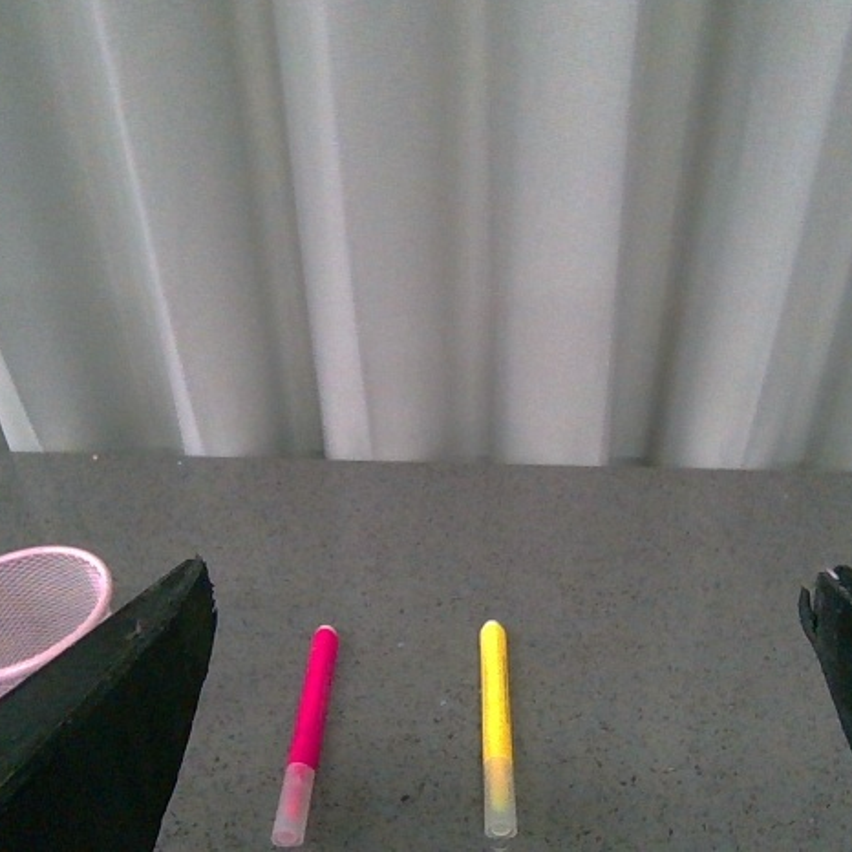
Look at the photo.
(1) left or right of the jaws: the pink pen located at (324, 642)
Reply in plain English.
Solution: With respect to the fingers, the pink pen located at (324, 642) is located on the left.
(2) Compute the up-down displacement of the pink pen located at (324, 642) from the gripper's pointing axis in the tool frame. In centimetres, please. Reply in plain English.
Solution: In the tool frame, the up-or-down offset from the tool line to the pink pen located at (324, 642) is 27.2 centimetres down.
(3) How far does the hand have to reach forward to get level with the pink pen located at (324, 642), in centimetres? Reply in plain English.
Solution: The approach-axis offset between the TCP and the pink pen located at (324, 642) is 24.3 centimetres.
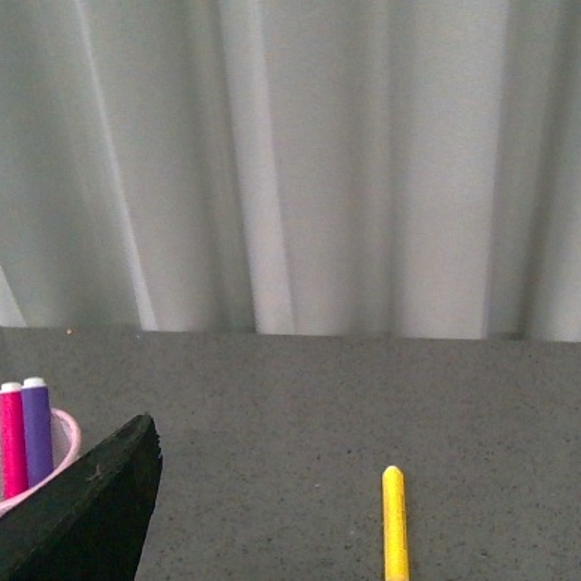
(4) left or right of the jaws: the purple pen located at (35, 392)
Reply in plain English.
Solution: With respect to the fingers, the purple pen located at (35, 392) is located on the left.
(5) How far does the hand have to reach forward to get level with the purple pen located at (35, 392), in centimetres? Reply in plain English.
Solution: The approach-axis offset between the TCP and the purple pen located at (35, 392) is 21.8 centimetres.
